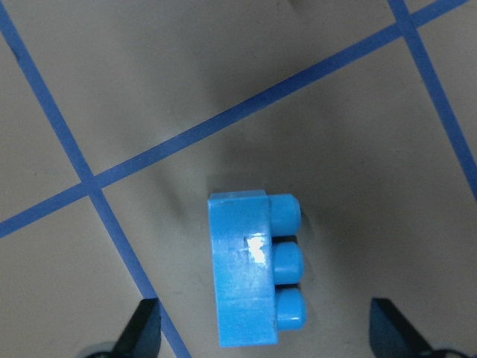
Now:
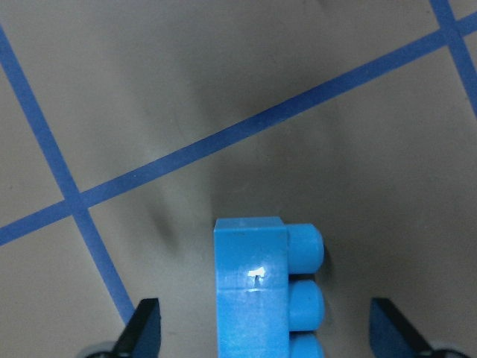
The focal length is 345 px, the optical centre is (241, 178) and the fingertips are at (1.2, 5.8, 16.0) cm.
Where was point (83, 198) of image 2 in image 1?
[96, 180]
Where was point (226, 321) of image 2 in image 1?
[221, 276]
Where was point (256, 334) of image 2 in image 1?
[247, 286]
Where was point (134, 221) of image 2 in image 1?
[141, 198]
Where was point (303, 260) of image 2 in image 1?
[283, 224]
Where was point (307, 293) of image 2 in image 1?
[289, 252]
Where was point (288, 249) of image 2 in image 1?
[270, 215]
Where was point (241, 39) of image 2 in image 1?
[226, 37]
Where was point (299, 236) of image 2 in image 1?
[279, 204]
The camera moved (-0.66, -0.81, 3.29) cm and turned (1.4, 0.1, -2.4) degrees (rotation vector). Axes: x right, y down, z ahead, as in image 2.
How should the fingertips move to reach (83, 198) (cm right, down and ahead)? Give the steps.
In image 1: (96, 180)
Lens distortion: small
With the camera's turn undone = (96, 180) rotated by (-1.4, -0.1, 2.4) degrees = (95, 182)
Parallax in y = 182 - 198 = -16 px
Pixels from centre = 182 - 178 = 4 px
Depth = (focal length * move down - pixels from centre * move ahead) / parallax = (345 * (-0.81) - 4 * 3.29) / (-16) = (-279.45 - 13.16) / (-16) = -292.61 / (-16) = 18.3 cm
Right of the camera = (x - centre x) * depth / focal length = (83 - 241) * 18.3 / 345 = -8.4 cm
Down from the camera = (y - centre y) * depth / focal length = (198 - 178) * 18.3 / 345 = 1.1 cm
Offset = (right, down, depth) - fingertips = (-8.4, 1.1, 18.3) - (1.2, 5.8, 16.0) = (-9.6, -4.7, 2.3) cm
Would closing now pinch that exact spot? no
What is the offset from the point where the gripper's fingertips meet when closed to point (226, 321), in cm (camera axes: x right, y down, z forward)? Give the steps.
In image 1: (221, 276)
Lens distortion: small
With the camera's turn undone = (221, 276) rotated by (-1.4, -0.1, 2.4) degrees = (216, 284)
Parallax in y = 284 - 321 = -37 px
Pixels from centre = 284 - 178 = 106 px
Depth = (focal length * move down - pixels from centre * move ahead) / parallax = (345 * (-0.81) - 106 * 3.29) / (-37) = (-279.45 - 348.74) / (-37) = -628.19 / (-37) = 17.0 cm
Right of the camera = (x - centre x) * depth / focal length = (226 - 241) * 17.0 / 345 = -0.7 cm
Down from the camera = (y - centre y) * depth / focal length = (321 - 178) * 17.0 / 345 = 7.0 cm
Offset = (right, down, depth) - fingertips = (-0.7, 7.0, 17.0) - (1.2, 5.8, 16.0) = (-1.9, 1.2, 1.0) cm
Would closing now pinch that exact spot? maybe
